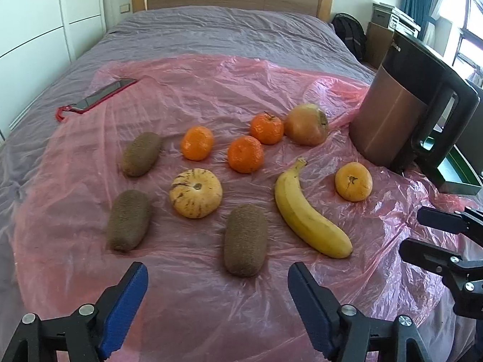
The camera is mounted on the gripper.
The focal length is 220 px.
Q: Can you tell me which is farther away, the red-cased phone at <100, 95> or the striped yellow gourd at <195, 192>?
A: It would be the red-cased phone.
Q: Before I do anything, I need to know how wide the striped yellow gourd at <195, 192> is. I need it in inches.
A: 2 inches or so.
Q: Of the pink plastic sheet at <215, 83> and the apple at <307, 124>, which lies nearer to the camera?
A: The apple is nearer.
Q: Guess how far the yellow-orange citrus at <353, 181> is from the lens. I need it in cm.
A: 23 centimetres.
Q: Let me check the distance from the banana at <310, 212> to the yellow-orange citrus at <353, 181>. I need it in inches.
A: Roughly 3 inches.
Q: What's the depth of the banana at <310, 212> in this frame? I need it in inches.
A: 8 inches from the camera.
